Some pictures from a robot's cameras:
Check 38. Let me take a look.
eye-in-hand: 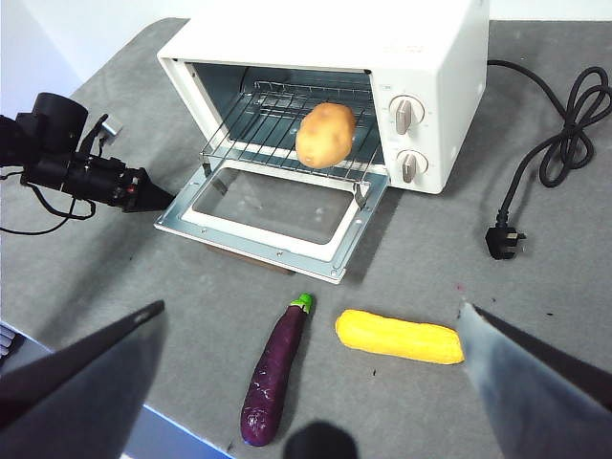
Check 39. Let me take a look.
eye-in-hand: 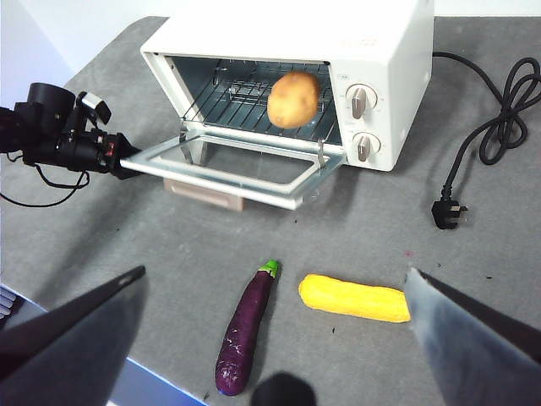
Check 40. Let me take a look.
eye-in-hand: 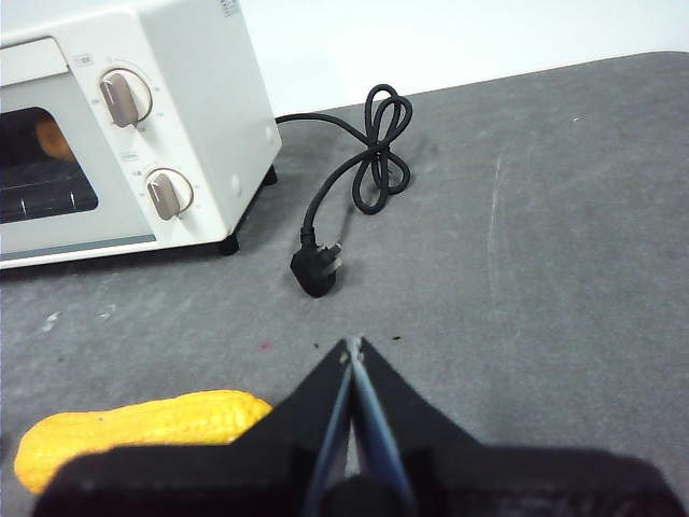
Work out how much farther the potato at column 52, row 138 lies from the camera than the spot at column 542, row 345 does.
91 millimetres

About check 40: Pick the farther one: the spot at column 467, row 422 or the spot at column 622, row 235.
the spot at column 622, row 235

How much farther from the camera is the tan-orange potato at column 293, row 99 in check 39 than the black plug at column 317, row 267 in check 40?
142 millimetres

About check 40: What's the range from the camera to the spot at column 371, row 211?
447 millimetres

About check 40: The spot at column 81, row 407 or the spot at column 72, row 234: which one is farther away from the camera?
the spot at column 72, row 234

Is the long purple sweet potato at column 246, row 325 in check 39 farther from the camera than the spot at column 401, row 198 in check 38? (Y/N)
N

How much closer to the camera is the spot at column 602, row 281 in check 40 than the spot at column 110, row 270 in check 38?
311 millimetres

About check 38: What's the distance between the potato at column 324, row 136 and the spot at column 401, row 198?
150 millimetres

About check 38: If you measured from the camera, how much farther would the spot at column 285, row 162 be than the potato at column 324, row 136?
129 millimetres

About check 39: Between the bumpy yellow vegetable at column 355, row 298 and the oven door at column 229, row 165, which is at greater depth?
the oven door

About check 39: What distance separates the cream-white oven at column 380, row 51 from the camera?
398 millimetres

